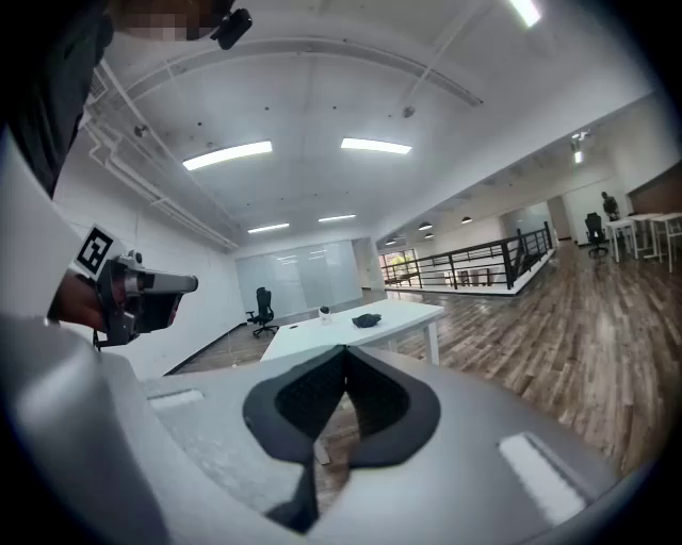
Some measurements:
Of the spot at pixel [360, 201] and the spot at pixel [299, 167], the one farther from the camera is the spot at pixel [360, 201].
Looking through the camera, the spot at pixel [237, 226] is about 4.5 m away.
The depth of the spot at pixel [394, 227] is 4.8 m.
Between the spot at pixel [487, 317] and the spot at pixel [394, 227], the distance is 3.7 m.
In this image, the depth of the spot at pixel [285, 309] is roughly 4.9 m.
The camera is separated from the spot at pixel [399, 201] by 4.3 m.
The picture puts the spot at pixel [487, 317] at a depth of 1.7 m.
